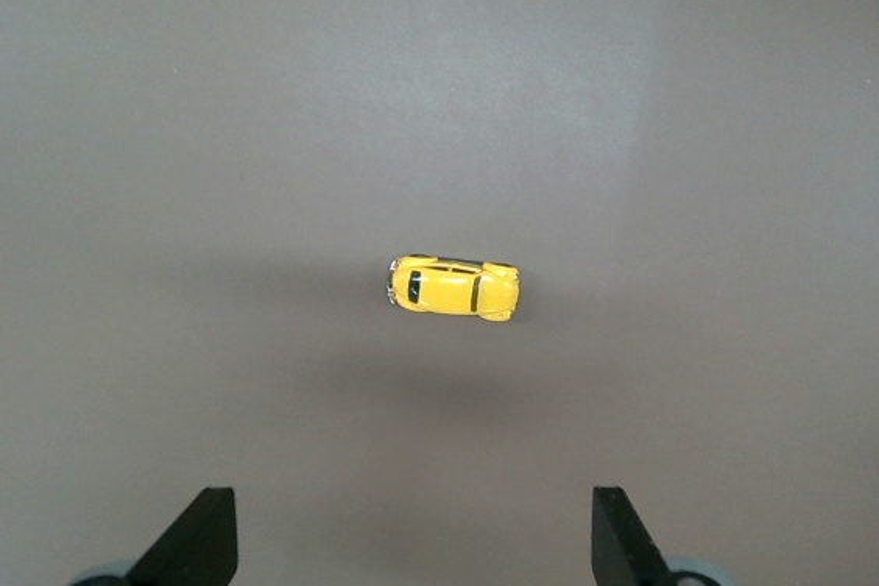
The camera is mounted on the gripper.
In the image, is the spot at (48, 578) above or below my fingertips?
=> The spot at (48, 578) appears below the fingertips in the image.
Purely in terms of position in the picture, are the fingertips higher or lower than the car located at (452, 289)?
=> In the picture, the fingertips appear lower than the car located at (452, 289).
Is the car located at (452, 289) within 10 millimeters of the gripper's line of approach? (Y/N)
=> N
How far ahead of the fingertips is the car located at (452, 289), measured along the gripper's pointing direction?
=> That'd be 0.323 meters.
